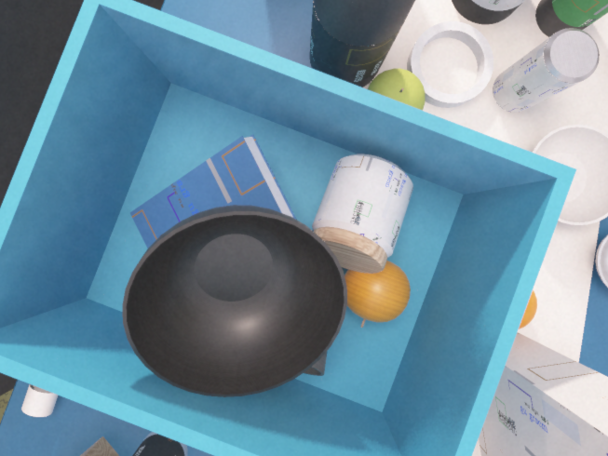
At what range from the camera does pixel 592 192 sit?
0.591 meters

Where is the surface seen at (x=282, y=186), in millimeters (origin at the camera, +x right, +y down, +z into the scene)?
(-26, -50, 595)

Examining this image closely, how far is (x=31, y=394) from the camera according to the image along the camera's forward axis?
56.6 centimetres

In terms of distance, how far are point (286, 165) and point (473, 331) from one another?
0.286 m

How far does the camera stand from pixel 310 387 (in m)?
0.587

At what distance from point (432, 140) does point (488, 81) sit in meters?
0.225

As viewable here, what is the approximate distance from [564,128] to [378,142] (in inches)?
9.18

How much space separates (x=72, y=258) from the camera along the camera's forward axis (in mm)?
510

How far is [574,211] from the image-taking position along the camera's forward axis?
0.586m

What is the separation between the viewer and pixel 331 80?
14.87 inches

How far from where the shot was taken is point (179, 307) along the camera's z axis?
1.515 feet

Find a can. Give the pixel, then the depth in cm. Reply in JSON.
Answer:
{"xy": [547, 70], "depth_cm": 47.2}

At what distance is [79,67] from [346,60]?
24.5 cm

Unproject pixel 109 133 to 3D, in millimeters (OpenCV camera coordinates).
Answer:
(-190, -93, 481)

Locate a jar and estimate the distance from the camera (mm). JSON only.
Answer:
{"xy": [363, 211], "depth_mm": 476}

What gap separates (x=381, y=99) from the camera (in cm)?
37.8
